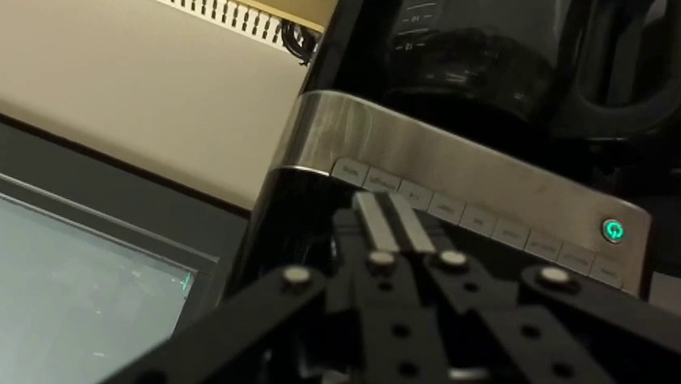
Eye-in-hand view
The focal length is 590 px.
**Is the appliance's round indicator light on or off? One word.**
On

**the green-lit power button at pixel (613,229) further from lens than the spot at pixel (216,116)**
No

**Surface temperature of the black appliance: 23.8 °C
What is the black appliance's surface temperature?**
23.8 °C

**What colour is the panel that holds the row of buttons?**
The panel is silver.

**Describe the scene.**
A dark robot gripper reaches toward a black appliance with a metallic control strip and a row of labelled buttons. A dark jug with a handle is at the upper right, and a glassy panel with a dark frame is at the lower left. A pale surface lies between them.

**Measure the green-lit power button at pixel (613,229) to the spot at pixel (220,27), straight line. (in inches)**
~19.6 inches

